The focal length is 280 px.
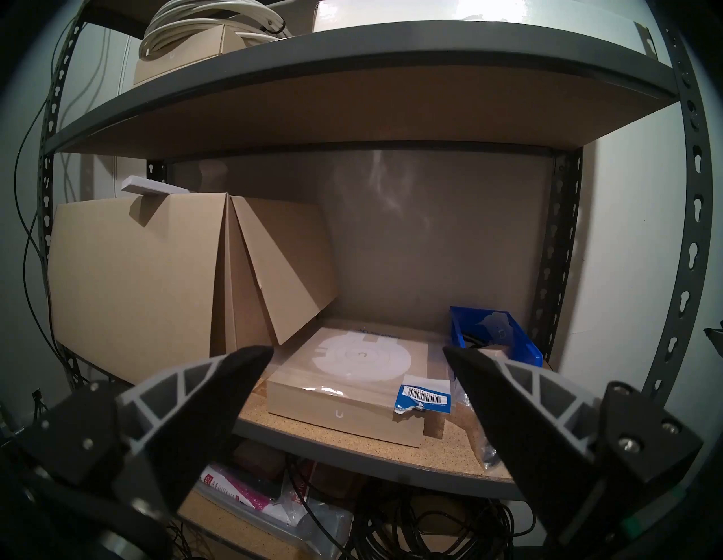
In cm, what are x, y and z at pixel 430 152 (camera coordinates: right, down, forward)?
(12.8, -22.7, 47.8)

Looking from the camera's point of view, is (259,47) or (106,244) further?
(106,244)

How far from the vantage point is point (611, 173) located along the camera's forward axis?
16.01 inches

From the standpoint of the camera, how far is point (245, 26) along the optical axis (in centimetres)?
29.8

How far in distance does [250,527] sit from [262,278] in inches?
19.23

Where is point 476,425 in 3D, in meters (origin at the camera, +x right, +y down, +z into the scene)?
(0.125, 0.157, 0.277)

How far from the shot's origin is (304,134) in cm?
44.2

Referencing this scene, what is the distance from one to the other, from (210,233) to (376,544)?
0.572 m

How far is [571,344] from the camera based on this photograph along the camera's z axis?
1.603ft

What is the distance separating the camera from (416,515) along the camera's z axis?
1.559ft

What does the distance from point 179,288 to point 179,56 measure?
311mm

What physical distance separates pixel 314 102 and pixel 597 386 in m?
0.715

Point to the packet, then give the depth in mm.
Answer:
(424, 397), 274 mm

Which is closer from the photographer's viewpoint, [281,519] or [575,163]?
[575,163]

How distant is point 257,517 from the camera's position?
42.7cm

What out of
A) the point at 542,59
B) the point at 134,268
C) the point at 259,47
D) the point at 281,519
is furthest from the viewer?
the point at 281,519

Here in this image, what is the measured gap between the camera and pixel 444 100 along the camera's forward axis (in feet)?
0.861

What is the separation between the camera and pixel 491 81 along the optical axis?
20.4cm
